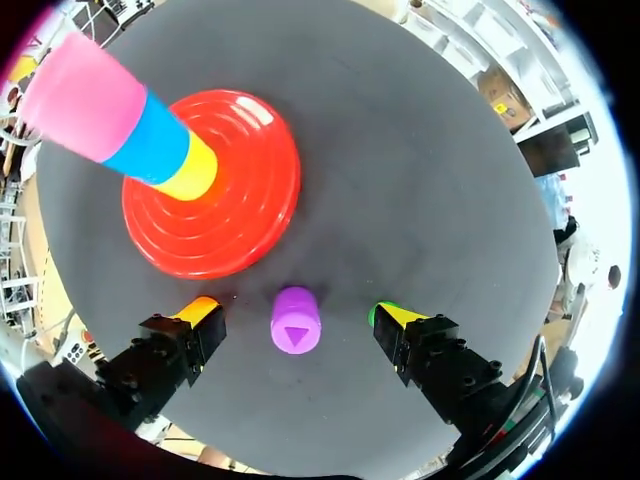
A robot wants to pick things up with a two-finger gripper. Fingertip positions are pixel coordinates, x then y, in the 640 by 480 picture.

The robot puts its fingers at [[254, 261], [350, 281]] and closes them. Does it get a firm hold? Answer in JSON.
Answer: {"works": false, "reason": "misses"}

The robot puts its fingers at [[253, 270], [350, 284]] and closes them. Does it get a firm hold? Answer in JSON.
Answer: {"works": false, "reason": "slips"}

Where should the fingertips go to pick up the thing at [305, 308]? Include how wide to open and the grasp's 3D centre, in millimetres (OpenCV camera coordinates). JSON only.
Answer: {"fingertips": [[259, 314], [330, 312]], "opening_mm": 53, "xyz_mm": [-9, 60, 148]}

